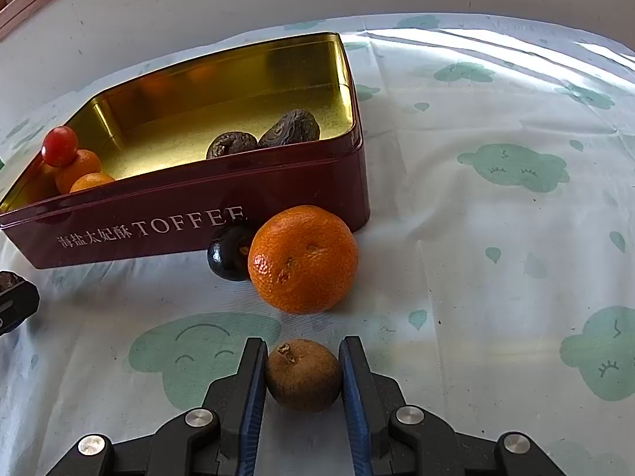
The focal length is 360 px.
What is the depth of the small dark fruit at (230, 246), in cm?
16.2
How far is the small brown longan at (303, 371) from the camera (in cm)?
10.8
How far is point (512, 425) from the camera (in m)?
0.10
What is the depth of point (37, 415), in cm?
12.9
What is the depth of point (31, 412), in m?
0.13
